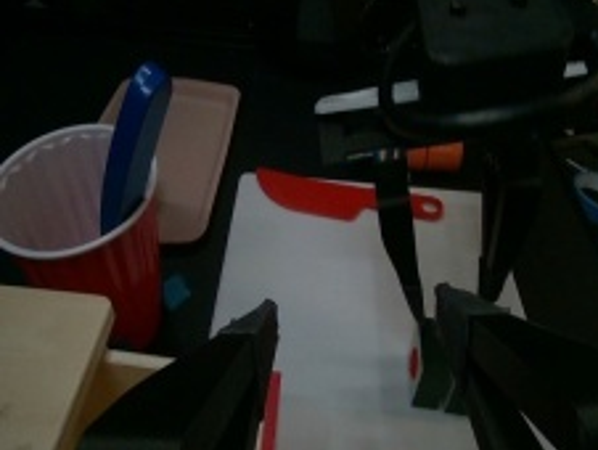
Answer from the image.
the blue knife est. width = 22 millimeters
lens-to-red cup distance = 290 millimeters
